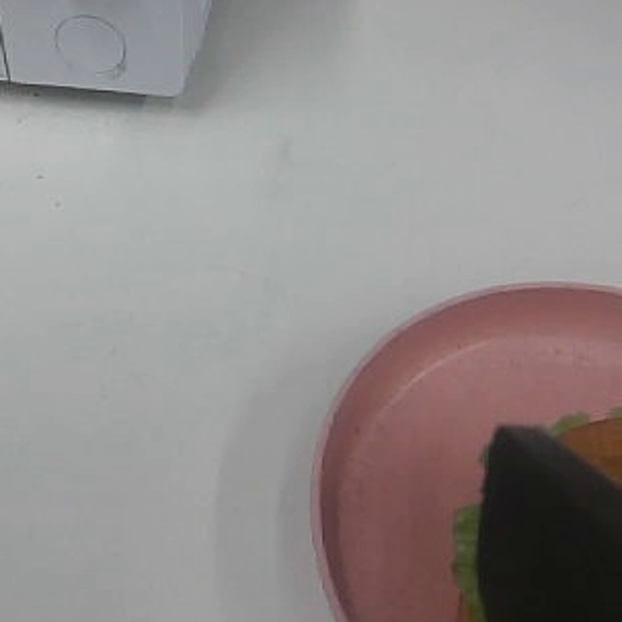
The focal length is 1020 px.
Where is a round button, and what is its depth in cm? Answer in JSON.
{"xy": [93, 46], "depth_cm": 50.5}
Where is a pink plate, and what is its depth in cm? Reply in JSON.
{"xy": [530, 352], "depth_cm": 40.8}
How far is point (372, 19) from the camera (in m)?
0.578
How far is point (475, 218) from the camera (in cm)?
46.9
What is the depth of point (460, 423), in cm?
38.7
